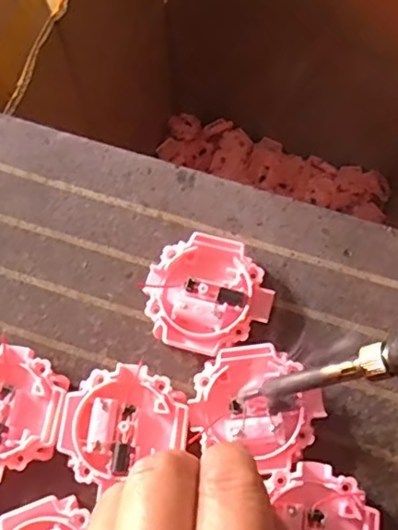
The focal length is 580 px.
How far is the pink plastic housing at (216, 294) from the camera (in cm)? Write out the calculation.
Edge pixels: (144, 293), (275, 293)
Real size ≈ 5.9 cm
Size in the image = 275 - 144 = 131 px
Distance from the camera = focal length * real size / size in the image = 580 * 5.9 / 131 = 26.1 cm
